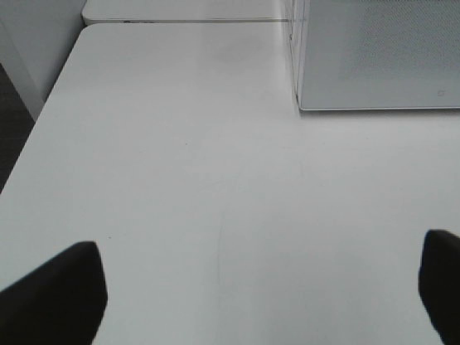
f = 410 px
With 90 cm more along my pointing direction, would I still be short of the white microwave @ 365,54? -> no
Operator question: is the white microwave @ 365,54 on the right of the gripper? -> yes
